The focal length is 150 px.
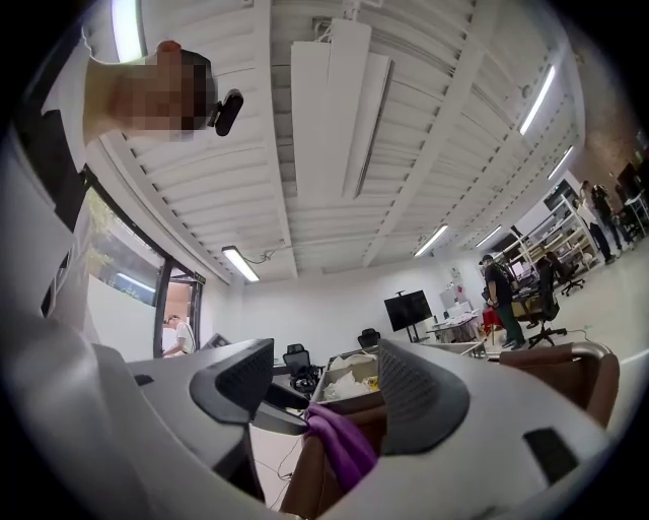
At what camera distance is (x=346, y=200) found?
219.1 centimetres

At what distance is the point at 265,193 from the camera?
1.757 meters

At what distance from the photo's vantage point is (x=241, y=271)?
2493mm

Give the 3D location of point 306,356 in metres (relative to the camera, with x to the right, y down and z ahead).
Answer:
(-0.412, 1.943, 2.819)

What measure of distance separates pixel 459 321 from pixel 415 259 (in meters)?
2.454

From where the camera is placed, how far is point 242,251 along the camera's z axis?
2657 mm

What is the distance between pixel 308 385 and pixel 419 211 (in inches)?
150.67

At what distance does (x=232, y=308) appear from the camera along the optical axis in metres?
3.061

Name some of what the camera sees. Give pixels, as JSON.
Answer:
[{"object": "cloth", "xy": [346, 441]}]

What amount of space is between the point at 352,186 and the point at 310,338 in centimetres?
314.4

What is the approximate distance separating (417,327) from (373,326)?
3.975ft

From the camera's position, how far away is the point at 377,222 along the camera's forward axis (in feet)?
9.375

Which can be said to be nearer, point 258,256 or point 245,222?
point 245,222

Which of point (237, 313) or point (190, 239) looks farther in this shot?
point (237, 313)

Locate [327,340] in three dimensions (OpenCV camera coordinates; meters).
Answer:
(0.001, 1.809, 3.280)

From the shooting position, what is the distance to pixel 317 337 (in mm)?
3285

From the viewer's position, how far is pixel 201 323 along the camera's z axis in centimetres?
227.7

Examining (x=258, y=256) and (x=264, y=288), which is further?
(x=264, y=288)
